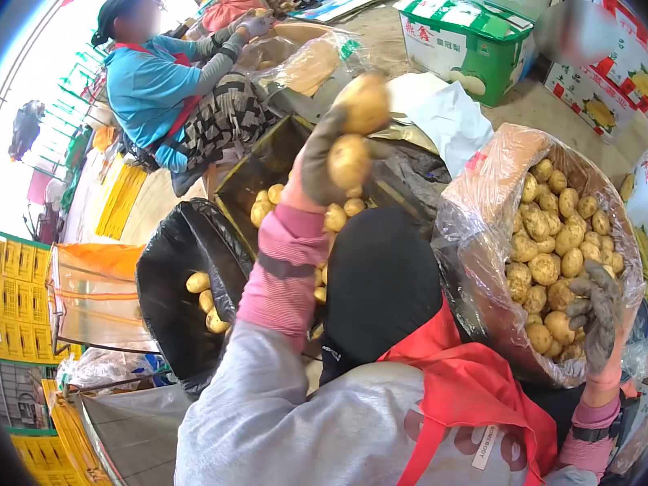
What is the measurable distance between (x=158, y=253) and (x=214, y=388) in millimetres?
757

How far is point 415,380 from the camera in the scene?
0.241 m

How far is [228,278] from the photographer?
556 millimetres

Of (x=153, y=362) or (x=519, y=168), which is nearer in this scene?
(x=519, y=168)

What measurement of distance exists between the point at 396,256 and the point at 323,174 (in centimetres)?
16.4

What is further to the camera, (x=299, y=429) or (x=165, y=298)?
(x=165, y=298)

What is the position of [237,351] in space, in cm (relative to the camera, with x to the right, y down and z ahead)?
(-10.3, 12.6, 25.9)

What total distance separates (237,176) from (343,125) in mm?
634

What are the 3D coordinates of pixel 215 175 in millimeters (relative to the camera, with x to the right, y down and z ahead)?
(-470, -291, 972)

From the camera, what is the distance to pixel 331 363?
0.393 metres

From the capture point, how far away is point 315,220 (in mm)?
328

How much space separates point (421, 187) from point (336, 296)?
0.524 metres

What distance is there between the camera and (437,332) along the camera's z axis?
0.344 meters

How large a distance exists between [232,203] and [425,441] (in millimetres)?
884

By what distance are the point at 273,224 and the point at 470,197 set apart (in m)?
0.342

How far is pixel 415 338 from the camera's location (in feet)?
1.088

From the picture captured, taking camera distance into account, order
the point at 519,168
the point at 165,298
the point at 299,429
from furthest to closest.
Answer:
the point at 165,298 → the point at 519,168 → the point at 299,429

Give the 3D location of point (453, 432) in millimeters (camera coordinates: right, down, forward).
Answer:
(134, 199, 177)

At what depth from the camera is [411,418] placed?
19.4 centimetres

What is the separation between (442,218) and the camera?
472 mm

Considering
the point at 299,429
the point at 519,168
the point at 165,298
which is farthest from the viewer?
the point at 165,298

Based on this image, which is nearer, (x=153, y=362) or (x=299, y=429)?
(x=299, y=429)

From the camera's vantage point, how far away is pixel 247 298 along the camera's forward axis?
0.328 m
